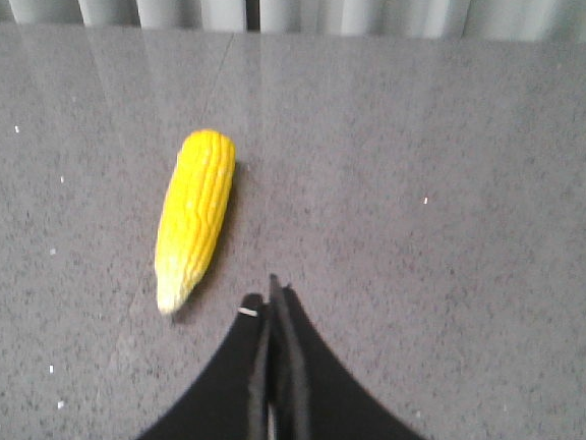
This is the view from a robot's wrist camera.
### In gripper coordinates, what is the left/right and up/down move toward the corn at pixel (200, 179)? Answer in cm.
Move the gripper 5.5 cm left and 6.1 cm down.

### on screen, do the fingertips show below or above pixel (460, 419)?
In the picture, the fingertips are above pixel (460, 419).

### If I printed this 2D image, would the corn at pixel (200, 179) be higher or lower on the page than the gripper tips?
In the 2D image, the corn at pixel (200, 179) appears higher than the gripper tips.

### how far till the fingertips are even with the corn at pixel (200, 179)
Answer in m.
Around 0.283 m forward.

